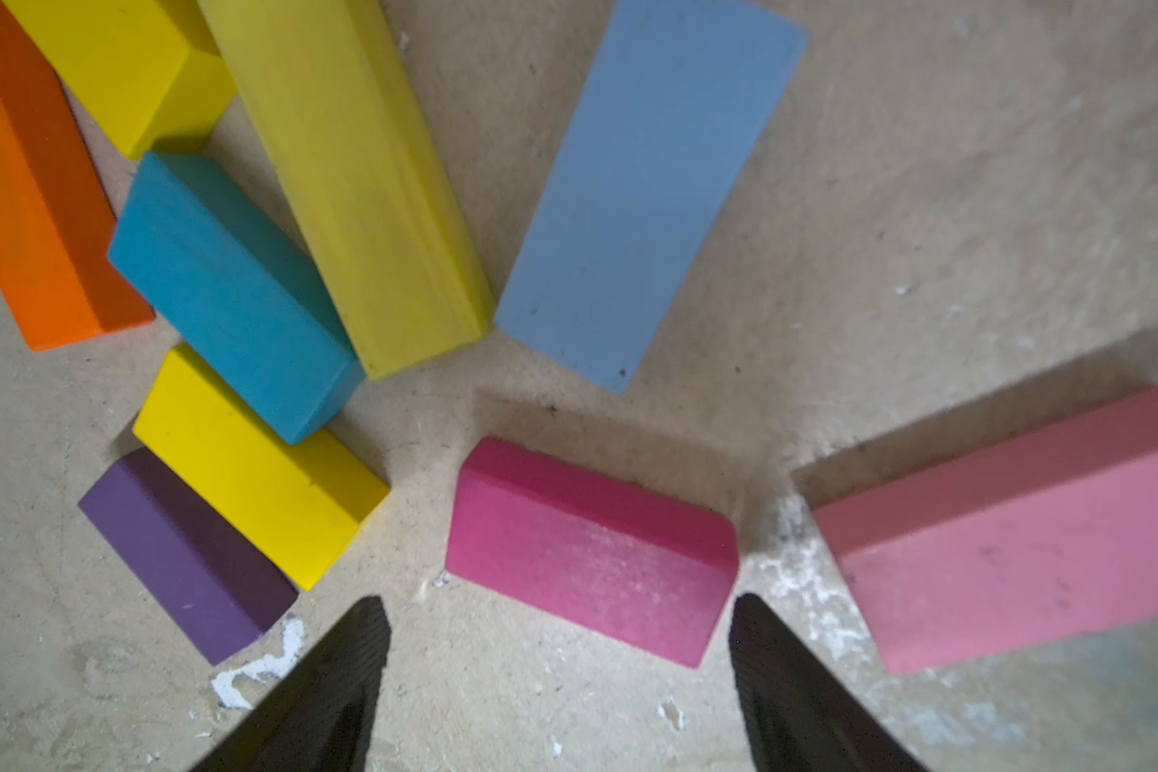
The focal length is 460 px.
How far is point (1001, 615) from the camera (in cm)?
8.2
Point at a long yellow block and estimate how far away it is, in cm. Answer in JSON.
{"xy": [293, 15], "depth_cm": 8.4}
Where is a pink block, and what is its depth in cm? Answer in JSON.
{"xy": [1048, 539], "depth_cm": 7.7}
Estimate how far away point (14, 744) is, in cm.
21.8
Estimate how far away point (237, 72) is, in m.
0.089
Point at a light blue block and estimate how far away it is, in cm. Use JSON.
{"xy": [696, 58], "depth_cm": 7.0}
